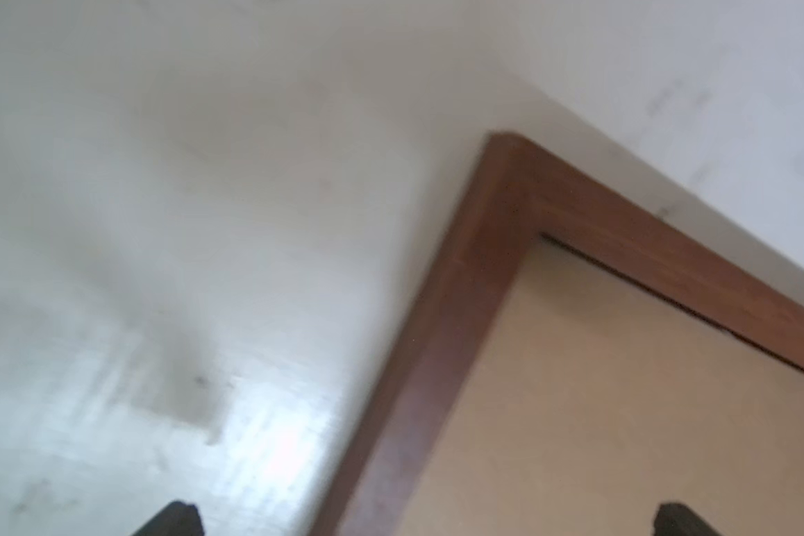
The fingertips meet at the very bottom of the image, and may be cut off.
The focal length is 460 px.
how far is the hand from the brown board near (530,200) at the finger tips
2.7 inches

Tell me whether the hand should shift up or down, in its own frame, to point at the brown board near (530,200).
up

